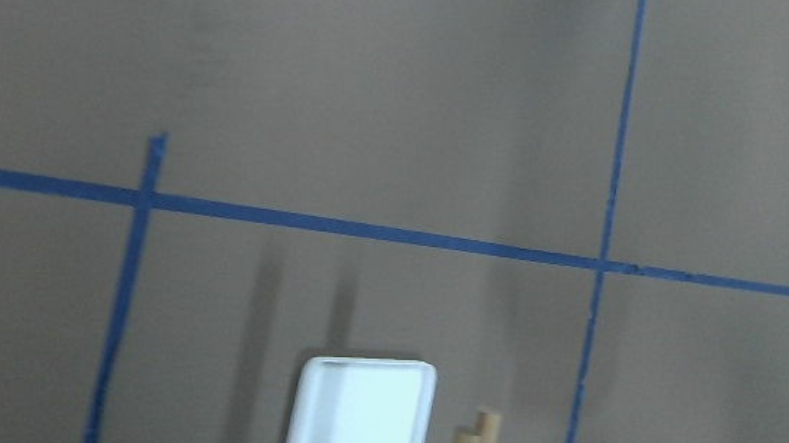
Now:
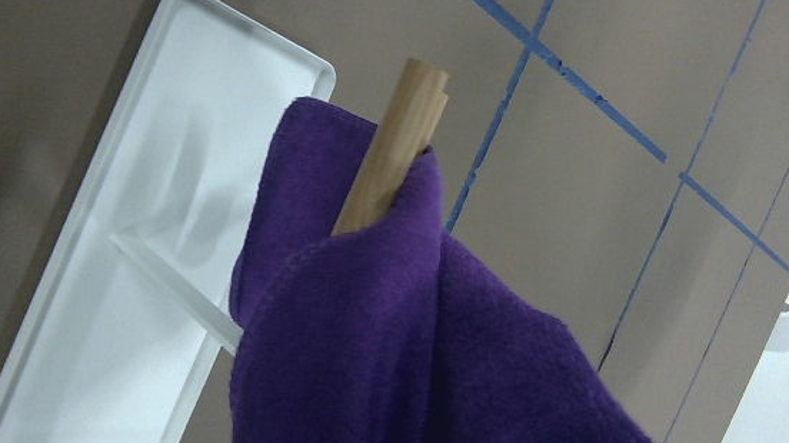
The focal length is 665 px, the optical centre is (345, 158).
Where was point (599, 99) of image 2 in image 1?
[690, 276]
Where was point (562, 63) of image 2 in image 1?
[638, 266]
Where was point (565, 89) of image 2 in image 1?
[650, 284]
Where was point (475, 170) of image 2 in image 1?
[582, 382]
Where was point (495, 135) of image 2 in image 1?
[592, 348]
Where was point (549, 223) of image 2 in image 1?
[676, 396]
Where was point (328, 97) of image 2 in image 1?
[434, 384]
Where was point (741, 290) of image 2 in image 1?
out of view
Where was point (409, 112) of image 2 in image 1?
out of view
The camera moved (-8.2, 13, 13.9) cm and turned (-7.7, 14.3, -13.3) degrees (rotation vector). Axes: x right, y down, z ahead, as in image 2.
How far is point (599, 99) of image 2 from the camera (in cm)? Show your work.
In image 1: (690, 276)
Lens distortion: small
Without the rotation = (690, 276) rotated by (7.7, -14.3, 13.3) degrees = (475, 230)
Disparity in y = 230 − 99 = 131 px
Pixels from centre = 230 − 158 = 72 px
Depth = (focal length × move down − pixels from centre × move ahead) / disparity = (665 × 13 − 72 × 13.9) / 131 = (8645 − 1000.8) / 131 = 7644.2 / 131 = 58.4 cm
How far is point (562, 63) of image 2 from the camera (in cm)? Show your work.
In image 1: (638, 266)
Lens distortion: small
Without the rotation = (638, 266) rotated by (7.7, -14.3, 13.3) degrees = (435, 212)
Disparity in y = 212 − 63 = 149 px
Pixels from centre = 212 − 158 = 54 px
Depth = (focal length × move down − pixels from centre × move ahead) / disparity = (665 × 13 − 54 × 13.9) / 149 = (8645 − 750.6) / 149 = 7894.4 / 149 = 53.0 cm
